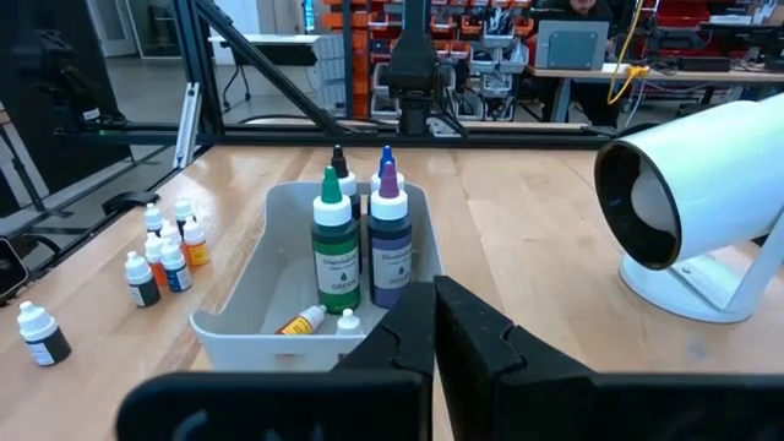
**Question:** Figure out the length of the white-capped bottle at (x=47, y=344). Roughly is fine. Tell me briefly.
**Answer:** The longest visible dimension of the white-capped bottle at (x=47, y=344) is 5 cm.

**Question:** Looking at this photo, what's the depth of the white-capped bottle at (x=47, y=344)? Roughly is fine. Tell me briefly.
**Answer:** In this image, the depth of the white-capped bottle at (x=47, y=344) is roughly 27 cm.

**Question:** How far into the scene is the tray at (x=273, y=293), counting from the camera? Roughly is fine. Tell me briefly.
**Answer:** The z-distance from the camera to the tray at (x=273, y=293) is 34 cm.

